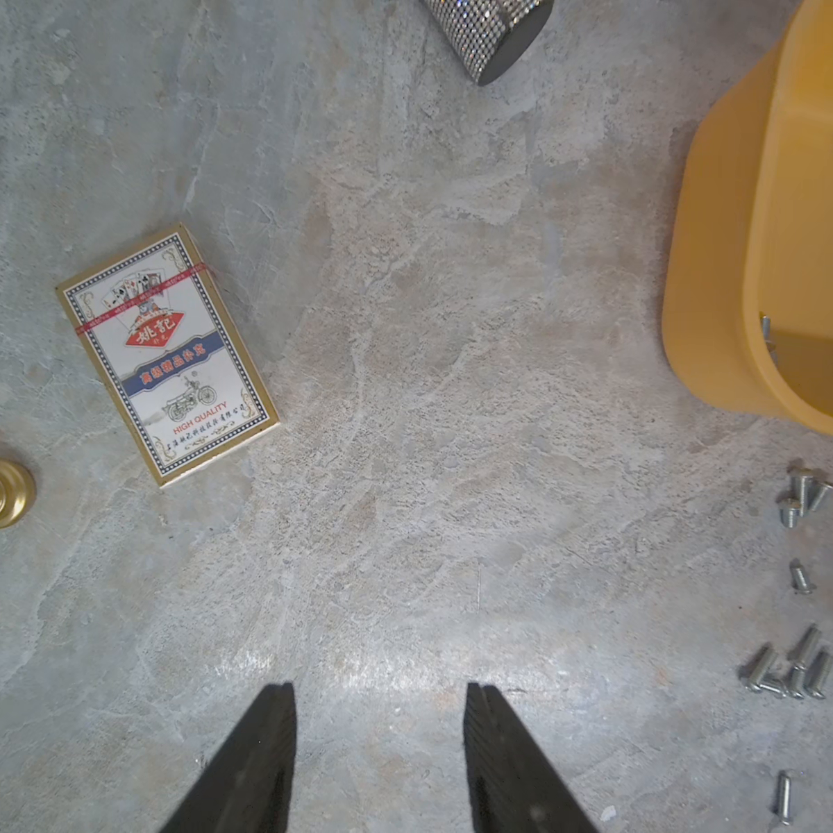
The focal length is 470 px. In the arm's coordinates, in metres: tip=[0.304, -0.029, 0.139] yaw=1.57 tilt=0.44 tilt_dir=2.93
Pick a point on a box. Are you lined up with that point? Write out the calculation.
Box: at (145, 307)
Where the gripper would land: (361, 535)
Offset right in the picture ≈ -0.088 m
Offset up in the picture ≈ 0.095 m
Picture right, in the arm's axes = (cos(yaw), sin(yaw)) = (cos(1.57), sin(1.57)) = (0.001, 1.000)
Picture up, in the arm's axes = (-sin(yaw), cos(yaw)) = (-1.000, 0.001)
Move = offset right × picture right + offset up × picture up = -0.088 × (0.001, 1.000) + 0.095 × (-1.000, 0.001) = (-0.095, -0.088) m
New position = tip + move = (0.304, -0.029) + (-0.095, -0.088) = (0.209, -0.117) m
Length of the move = √((-0.095)² + (-0.088)²) = 0.129 m
Lined up (within 0.02 m)? 0.129 ≥ 0.02, so no
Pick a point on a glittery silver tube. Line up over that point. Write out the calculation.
Glittery silver tube: at (492, 30)
Where the gripper would land: (361, 535)
Offset right in the picture ≈ 0.051 m
Offset up in the picture ≈ 0.194 m
Picture right, in the arm's axes = (cos(yaw), sin(yaw)) = (cos(1.57), sin(1.57)) = (0.001, 1.000)
Picture up, in the arm's axes = (-sin(yaw), cos(yaw)) = (-1.000, 0.001)
Move = offset right × picture right + offset up × picture up = 0.051 × (0.001, 1.000) + 0.194 × (-1.000, 0.001) = (-0.194, 0.051) m
New position = tip + move = (0.304, -0.029) + (-0.194, 0.051) = (0.110, 0.022) m
Length of the move = √((-0.194)² + 0.051²) = 0.201 m
Lined up before moving (within 0.02 m)? 0.201 ≥ 0.02, so no
